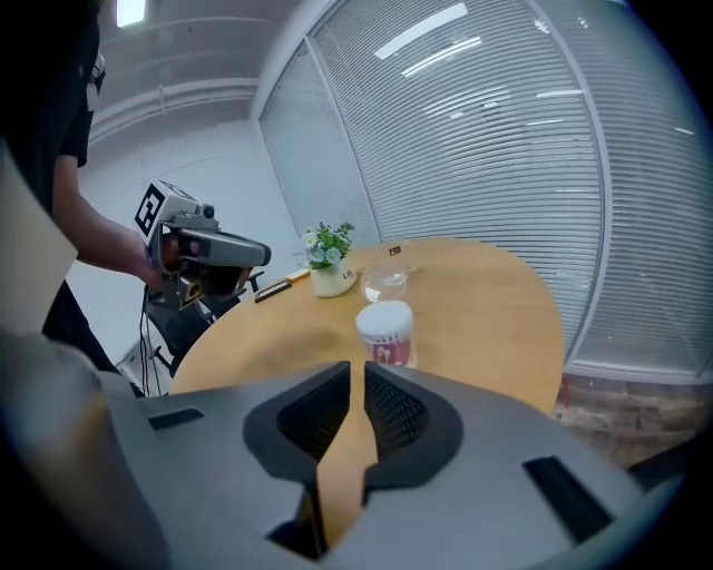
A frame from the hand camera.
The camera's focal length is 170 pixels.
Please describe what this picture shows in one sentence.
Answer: A gripper in the foreground faces a round wooden table holding a potted plant, a clear glass vessel and a white-topped container, while a person at the left holds another handheld device.
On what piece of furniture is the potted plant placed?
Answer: On the wooden table.
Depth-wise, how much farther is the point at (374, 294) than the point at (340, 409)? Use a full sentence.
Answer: In this image, the point at (374, 294) is behind the point at (340, 409) by roughly 28.1 cm.
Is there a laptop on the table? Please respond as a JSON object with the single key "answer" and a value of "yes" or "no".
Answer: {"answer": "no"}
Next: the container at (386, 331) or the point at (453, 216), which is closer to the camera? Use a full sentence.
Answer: Between the container at (386, 331) and the point at (453, 216), the one closer to the camera is the container at (386, 331).
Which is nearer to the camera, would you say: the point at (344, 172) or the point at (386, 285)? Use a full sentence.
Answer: Between the point at (344, 172) and the point at (386, 285), the one that comes first in depth is the point at (386, 285).
